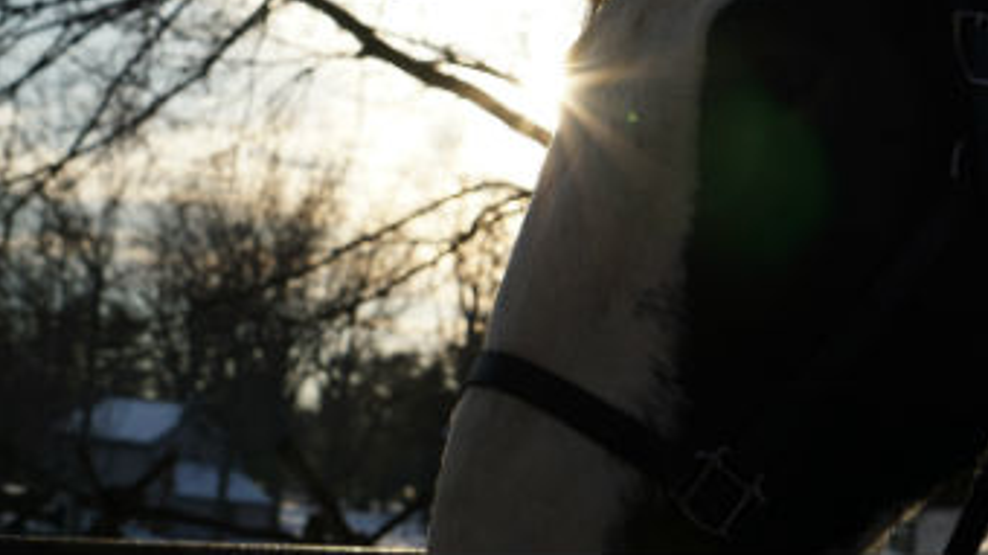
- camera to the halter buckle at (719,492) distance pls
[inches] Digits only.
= 42.9
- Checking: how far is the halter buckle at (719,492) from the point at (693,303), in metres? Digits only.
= 0.112
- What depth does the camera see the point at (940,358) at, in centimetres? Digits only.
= 112.1
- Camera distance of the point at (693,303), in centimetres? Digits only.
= 111.1
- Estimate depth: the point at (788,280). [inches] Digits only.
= 43.8
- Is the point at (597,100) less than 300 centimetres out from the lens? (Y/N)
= Y.
